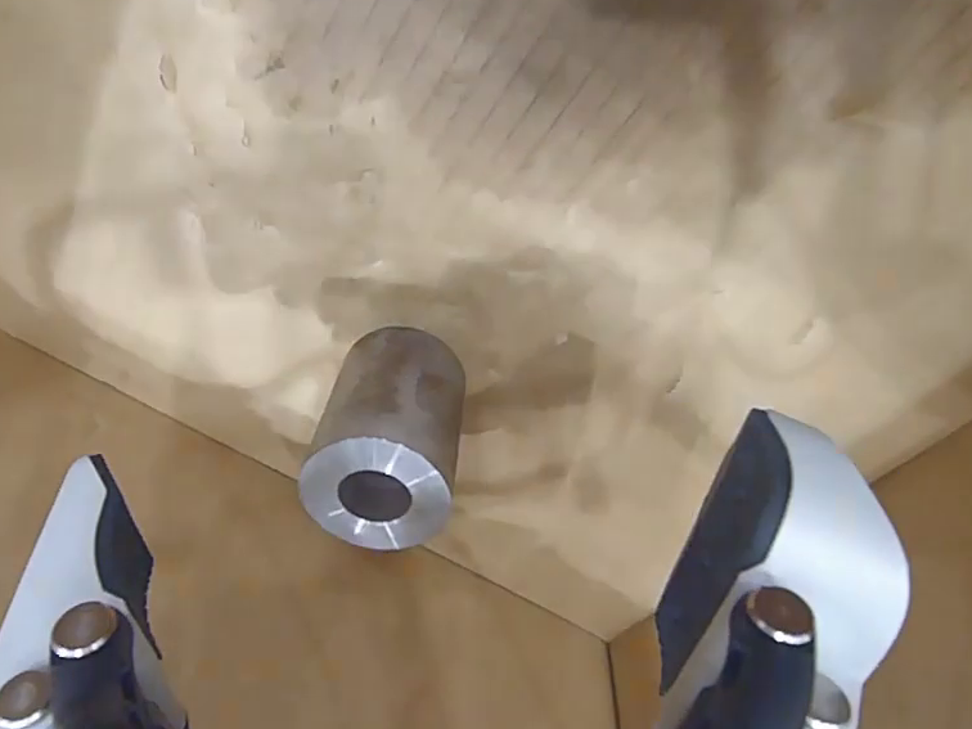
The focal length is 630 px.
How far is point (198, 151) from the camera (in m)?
0.155
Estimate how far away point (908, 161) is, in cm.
13.7
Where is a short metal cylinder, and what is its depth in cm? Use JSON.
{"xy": [377, 478], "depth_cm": 15.2}
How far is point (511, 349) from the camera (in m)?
0.183
